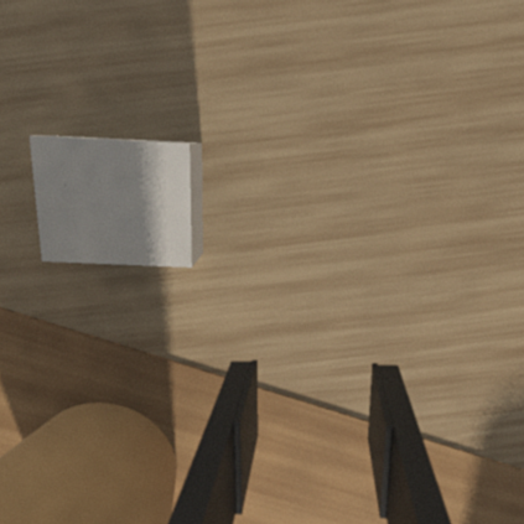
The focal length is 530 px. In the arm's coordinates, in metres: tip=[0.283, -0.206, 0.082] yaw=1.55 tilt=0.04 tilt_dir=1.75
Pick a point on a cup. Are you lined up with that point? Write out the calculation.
Cup: at (52, 498)
Spot straight below the gripper: (305, 279)
Gap right in the image: about -0.064 m
Gap up in the image: about -0.041 m
Image right, in the arm's axes = (cos(yaw), sin(yaw)) = (cos(1.55), sin(1.55)) = (0.021, 1.000)
Image up, in the arm's axes = (-sin(yaw), cos(yaw)) = (-1.000, 0.021)
Move = gap right * image right + gap up * image up = -0.064 * (0.021, 1.000) + (-0.041) * (-1.000, 0.021) = (0.040, -0.065) m
New position = tip + move = (0.283, -0.206) + (0.040, -0.065) = (0.323, -0.271) m
Distance to move = sqrt(0.040^2 + (-0.065)^2) = 0.076 m
Lined up (within 0.02 m)? 0.076 >= 0.02, so no
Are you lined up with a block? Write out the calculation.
Block: at (118, 201)
Spot straight below the gripper: (305, 279)
Gap right in the image: about -0.057 m
Gap up in the image: about 0.029 m
Image right, in the arm's axes = (cos(yaw), sin(yaw)) = (cos(1.55), sin(1.55)) = (0.021, 1.000)
Image up, in the arm's axes = (-sin(yaw), cos(yaw)) = (-1.000, 0.021)
Move = gap right * image right + gap up * image up = -0.057 * (0.021, 1.000) + 0.029 * (-1.000, 0.021) = (-0.030, -0.056) m
New position = tip + move = (0.283, -0.206) + (-0.030, -0.056) = (0.253, -0.262) m
Distance to move = sqrt((-0.030)^2 + (-0.056)^2) = 0.064 m
Lined up (within 0.02 m)? 0.064 >= 0.02, so no
